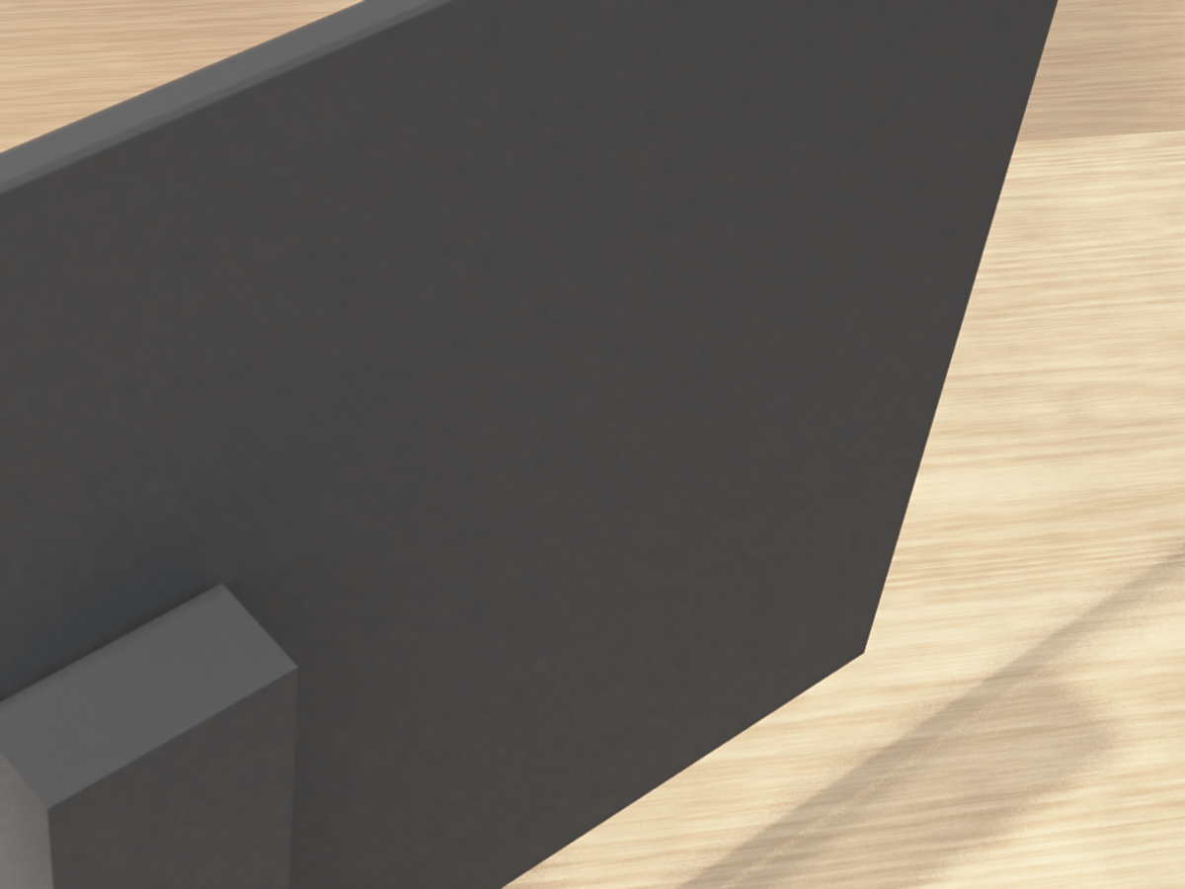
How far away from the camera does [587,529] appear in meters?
0.600

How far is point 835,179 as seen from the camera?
0.574 metres

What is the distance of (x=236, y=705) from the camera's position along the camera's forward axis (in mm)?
491

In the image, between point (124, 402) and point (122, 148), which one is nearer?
point (122, 148)

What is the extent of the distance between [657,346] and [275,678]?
12.2cm

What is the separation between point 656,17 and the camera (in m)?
0.489

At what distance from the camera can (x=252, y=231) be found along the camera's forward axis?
0.449 metres

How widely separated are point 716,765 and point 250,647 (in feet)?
1.184

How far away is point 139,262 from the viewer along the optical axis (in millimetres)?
434

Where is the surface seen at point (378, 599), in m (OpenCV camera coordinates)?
(-0.045, 0.033, 0.557)

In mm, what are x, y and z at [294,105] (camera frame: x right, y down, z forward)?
(-49, -56, 435)

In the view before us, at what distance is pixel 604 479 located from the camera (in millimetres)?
590

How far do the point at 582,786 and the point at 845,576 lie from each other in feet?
0.309

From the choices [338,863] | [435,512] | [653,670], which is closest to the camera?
[435,512]

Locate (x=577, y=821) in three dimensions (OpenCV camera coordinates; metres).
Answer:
(-0.004, 0.100, 0.702)

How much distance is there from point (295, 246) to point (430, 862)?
241mm

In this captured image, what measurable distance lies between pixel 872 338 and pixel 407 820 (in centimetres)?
16.1

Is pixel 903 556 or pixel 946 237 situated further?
pixel 903 556

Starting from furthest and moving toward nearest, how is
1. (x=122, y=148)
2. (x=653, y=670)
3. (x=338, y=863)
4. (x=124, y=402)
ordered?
(x=653, y=670)
(x=338, y=863)
(x=124, y=402)
(x=122, y=148)

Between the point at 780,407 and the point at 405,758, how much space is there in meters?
0.121

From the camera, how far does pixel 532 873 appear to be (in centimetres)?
80.4

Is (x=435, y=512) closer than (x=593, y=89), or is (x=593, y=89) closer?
(x=593, y=89)

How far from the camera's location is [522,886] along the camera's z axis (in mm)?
800
